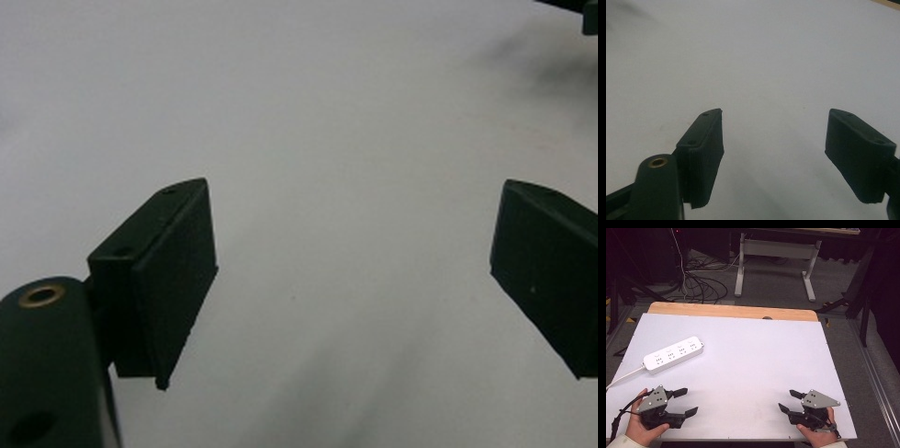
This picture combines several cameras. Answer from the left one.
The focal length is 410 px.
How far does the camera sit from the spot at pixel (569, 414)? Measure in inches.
about 5.1 in
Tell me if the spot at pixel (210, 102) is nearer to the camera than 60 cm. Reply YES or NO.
YES
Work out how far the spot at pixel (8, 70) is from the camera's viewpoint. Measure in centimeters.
about 26.5 cm
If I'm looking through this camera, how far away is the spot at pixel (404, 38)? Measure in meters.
about 0.363 m
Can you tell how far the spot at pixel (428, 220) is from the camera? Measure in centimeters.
about 19.4 cm
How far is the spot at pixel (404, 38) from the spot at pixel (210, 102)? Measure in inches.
about 8.1 in
